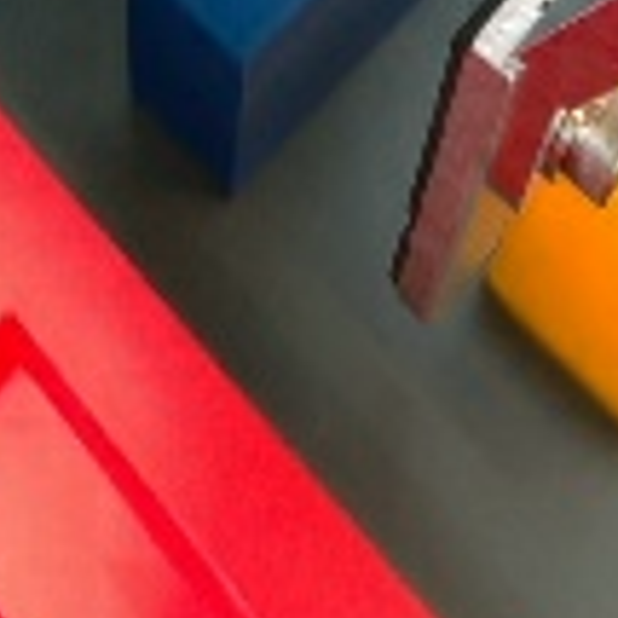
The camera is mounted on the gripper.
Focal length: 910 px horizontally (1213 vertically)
- How far is the point at <378, 205> away from the point at <407, 20> (inches)?
- 1.6 in
- How far is the point at <158, 141> away from the point at <54, 511> (inches)?
- 3.5 in
- How far is the point at <395, 31> away from the point at <493, 360> (inches)?
- 2.5 in
- Estimate depth: the point at <158, 141>. Give it in inches.
- 7.2 in
